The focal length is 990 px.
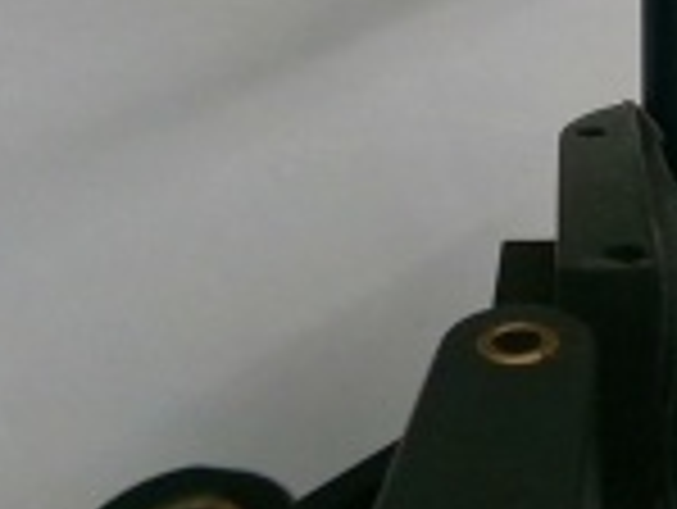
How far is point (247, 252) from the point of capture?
15.1 cm

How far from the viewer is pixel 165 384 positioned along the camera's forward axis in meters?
0.140

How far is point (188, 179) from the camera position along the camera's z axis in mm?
157

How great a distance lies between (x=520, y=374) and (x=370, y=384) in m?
0.075

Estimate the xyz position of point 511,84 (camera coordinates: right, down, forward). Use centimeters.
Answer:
(3.0, -2.9, 16.8)

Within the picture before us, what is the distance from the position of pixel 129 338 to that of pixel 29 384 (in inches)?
0.50

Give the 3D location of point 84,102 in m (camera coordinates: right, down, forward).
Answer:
(-0.038, -0.024, 0.165)

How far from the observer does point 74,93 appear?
0.166m

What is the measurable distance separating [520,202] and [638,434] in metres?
0.086

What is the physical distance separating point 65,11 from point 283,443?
8.5cm

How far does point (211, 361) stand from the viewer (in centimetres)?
14.2

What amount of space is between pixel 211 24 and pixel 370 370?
0.228ft

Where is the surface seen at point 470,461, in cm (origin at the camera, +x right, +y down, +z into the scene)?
(0.8, 1.2, 6.0)

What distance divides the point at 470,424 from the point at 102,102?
11.7 cm

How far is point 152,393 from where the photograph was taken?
140 mm

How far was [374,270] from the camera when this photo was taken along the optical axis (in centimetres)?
14.9

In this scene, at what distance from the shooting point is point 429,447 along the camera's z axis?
2.42 inches

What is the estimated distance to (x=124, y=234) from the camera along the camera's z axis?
15.2cm
